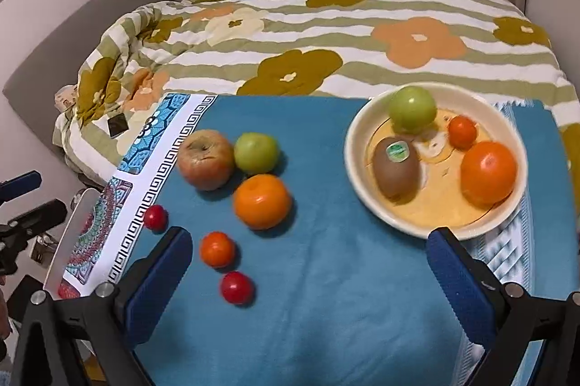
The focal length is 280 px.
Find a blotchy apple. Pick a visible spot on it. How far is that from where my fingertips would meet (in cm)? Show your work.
Where the fingertips would meet: at (310, 229), depth ≈ 12.9 cm
Blotchy apple: at (206, 160), depth ≈ 28.9 cm
Forward = object depth - fingertip depth = 28.9 - 12.9 = 16.0 cm
Right of the fingertips ≈ -11.1 cm
Down from the fingertips ≈ -2.9 cm
Total distance = sqrt(forward^2 + right^2 + down^2) = sqrt(16.0^2 + (-11.1)^2 + (-2.9)^2) = 19.7 cm
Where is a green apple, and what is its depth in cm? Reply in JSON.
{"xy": [412, 109], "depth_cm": 28.3}
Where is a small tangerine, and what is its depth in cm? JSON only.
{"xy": [462, 132], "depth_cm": 26.8}
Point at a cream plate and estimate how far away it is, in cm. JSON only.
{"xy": [355, 169], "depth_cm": 26.8}
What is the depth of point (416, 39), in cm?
73.0
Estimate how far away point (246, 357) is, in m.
0.20
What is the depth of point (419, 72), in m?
0.66
